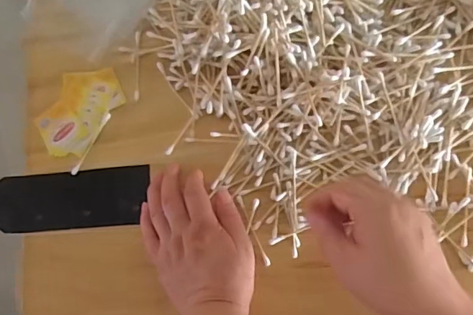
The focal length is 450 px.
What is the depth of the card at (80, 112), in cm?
48.0
